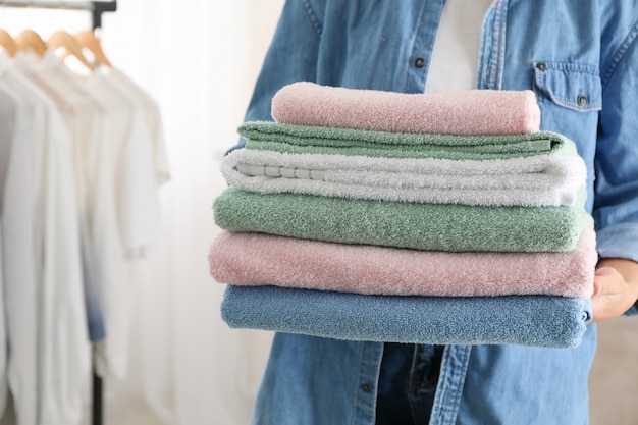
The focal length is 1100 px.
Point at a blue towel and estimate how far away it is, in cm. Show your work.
Location: (411, 316)
Endpoints: (221, 310), (585, 325)
Size in the image = sqrt((585 - 221)**2 + (325 - 310)**2) = 364 px
Real size ~ 34.4 cm
Depth = focal length * real size / size in the image = 1100 * 34.4 / 364 = 104.0 cm
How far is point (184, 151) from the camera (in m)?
2.663
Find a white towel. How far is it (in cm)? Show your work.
Location: (411, 176)
Endpoints: (221, 170), (582, 182)
Size in the image = sqrt((582 - 221)**2 + (182 - 170)**2) = 361 px
Real size ~ 34.1 cm
Depth = focal length * real size / size in the image = 1100 * 34.1 / 361 = 103.9 cm
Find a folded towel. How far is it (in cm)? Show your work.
Location: (401, 269)
Endpoints: (208, 260), (593, 275)
Size in the image = sqrt((593 - 208)**2 + (275 - 260)**2) = 385 px
Real size ~ 36.4 cm
Depth = focal length * real size / size in the image = 1100 * 36.4 / 385 = 104.0 cm
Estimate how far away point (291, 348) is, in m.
1.343
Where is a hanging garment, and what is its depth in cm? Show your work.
Location: (130, 216)
Endpoints: (121, 375), (127, 97)
Size in the image = sqrt((127 - 121)**2 + (375 - 97)**2) = 278 px
Real size ~ 53.3 cm
Depth = focal length * real size / size in the image = 1100 * 53.3 / 278 = 210.9 cm
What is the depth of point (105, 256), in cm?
205.7
